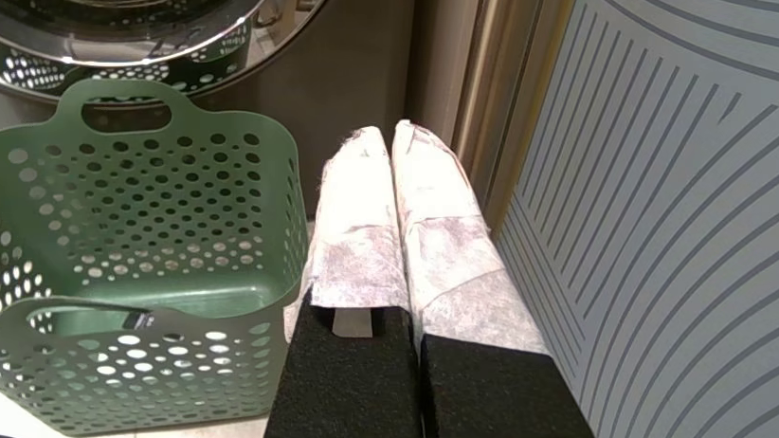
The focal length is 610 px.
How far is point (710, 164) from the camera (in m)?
0.26
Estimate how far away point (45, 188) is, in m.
0.75
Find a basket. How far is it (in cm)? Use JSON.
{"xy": [108, 251], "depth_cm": 83.3}
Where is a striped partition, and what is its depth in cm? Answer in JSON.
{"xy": [753, 156], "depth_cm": 23.8}
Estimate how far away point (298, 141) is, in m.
0.85
